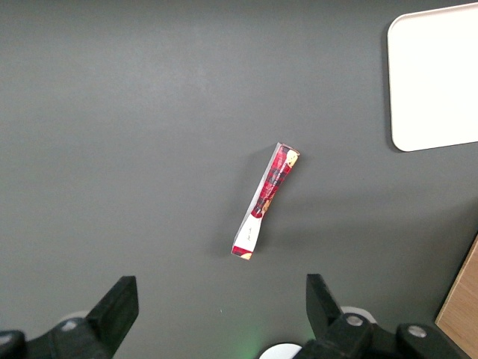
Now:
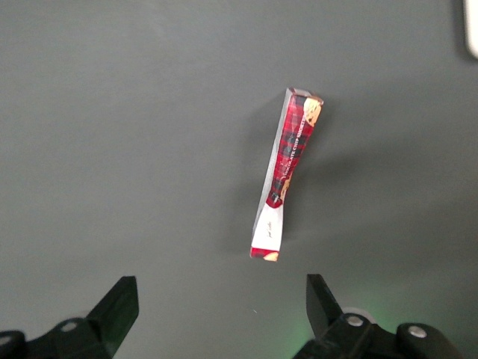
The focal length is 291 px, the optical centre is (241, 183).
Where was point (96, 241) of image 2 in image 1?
[111, 225]
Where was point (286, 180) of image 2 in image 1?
[267, 200]
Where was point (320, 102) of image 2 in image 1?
[298, 154]
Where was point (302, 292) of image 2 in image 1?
[262, 299]
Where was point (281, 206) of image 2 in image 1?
[260, 218]
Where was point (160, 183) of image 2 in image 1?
[175, 189]
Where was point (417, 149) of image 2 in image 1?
[358, 201]
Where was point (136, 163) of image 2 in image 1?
[161, 171]
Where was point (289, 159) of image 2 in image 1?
[272, 186]
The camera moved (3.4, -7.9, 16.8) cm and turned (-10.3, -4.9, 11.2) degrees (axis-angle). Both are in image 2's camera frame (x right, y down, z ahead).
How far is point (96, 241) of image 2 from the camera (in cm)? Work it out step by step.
Same point in image 1: (111, 225)
Lens distortion: small
With the camera's turn undone = (111, 225) rotated by (10.3, 4.9, -11.2) degrees = (147, 193)
Parallax in x = 147 - 96 = 51 px
Pixels from centre = 147 - 241 = -94 px
Depth = (focal length * move right - pixels from centre * move ahead) / parallax = (291 * 3.4 - (-94) * 16.8) / 51 = (989.4 - (-1579.2)) / 51 = 2568.6 / 51 = 50.4 cm
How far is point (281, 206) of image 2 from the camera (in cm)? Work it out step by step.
Same point in image 1: (260, 218)
Lens distortion: small
With the camera's turn undone = (260, 218) rotated by (10.3, 4.9, -11.2) degrees = (286, 159)
Parallax in y = 159 - 206 = -47 px
Pixels from centre = 159 - 183 = -24 px
Depth = (focal length * move down - pixels from centre * move ahead) / parallax = (291 * (-7.9) - (-24) * 16.8) / (-47) = (-2298.9 - (-403.2)) / (-47) = -1895.7 / (-47) = 40.3 cm
